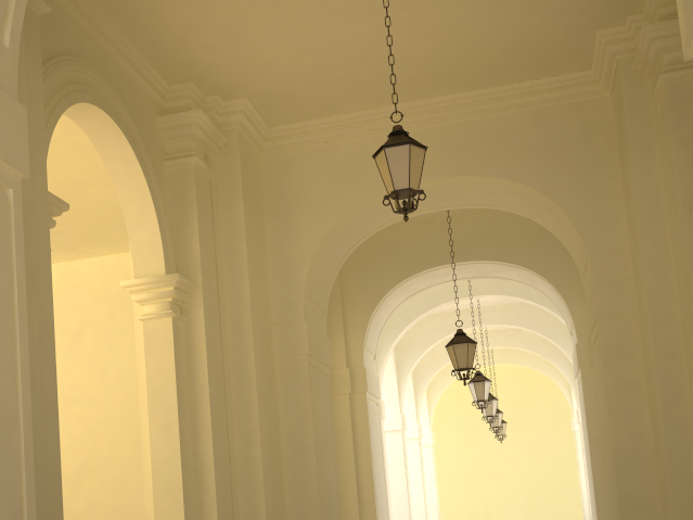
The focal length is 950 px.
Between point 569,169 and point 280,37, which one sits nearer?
point 280,37

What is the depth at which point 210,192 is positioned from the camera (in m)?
11.7

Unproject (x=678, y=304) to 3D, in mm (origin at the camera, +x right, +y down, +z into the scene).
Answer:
(3558, 499, 10512)

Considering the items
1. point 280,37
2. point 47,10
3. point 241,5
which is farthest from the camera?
point 280,37

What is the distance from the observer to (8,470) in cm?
477

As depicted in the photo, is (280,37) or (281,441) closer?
(280,37)

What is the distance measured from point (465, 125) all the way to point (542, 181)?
4.02ft

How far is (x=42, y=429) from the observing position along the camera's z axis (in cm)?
669

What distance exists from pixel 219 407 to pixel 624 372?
481 cm

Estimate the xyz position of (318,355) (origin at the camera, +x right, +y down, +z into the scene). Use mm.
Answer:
(-378, 1281, 12758)

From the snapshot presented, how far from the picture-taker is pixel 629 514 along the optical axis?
11030 millimetres

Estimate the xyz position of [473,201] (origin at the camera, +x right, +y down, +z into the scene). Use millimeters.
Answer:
(1723, -772, 13407)

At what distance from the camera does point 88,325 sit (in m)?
17.8

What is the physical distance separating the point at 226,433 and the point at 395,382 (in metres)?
14.8

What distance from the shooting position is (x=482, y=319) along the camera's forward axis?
2556 centimetres

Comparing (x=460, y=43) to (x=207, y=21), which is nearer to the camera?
(x=207, y=21)

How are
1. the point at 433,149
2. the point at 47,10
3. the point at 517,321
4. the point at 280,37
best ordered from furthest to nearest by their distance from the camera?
1. the point at 517,321
2. the point at 433,149
3. the point at 280,37
4. the point at 47,10

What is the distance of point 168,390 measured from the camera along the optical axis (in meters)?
10.2

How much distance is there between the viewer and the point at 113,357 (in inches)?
692

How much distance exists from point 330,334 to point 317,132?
16.2 ft

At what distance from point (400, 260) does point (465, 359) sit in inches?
116

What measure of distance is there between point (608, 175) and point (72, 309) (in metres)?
10.5

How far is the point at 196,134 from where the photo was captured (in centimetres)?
1124
